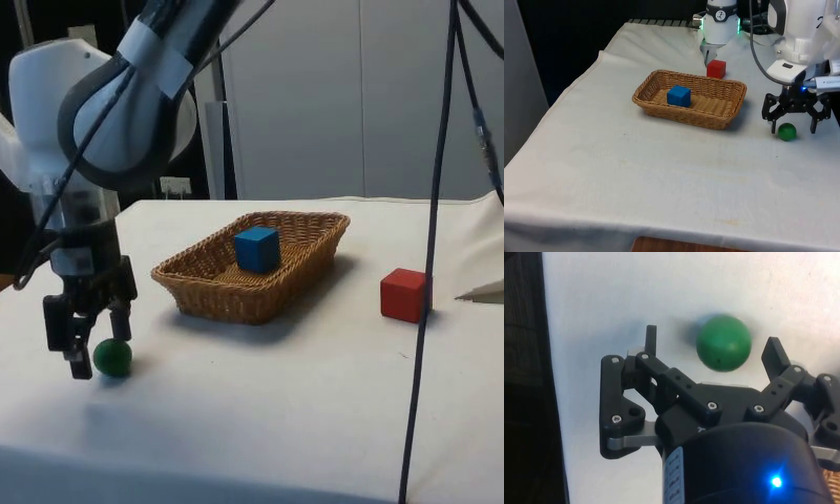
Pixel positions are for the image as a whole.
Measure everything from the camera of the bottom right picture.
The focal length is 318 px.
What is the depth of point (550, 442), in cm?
130.6
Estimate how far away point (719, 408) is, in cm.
13.5
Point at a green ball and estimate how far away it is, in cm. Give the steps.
Position in the image: (723, 343)
Edges: (723, 314), (723, 371)
Apparent size = 371 − 314 = 57 px
True size ≈ 4.4 cm
Depth = focal length × true size ÷ apparent size = 318 × 4.4 ÷ 57 = 24.5 cm
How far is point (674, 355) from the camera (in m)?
0.290
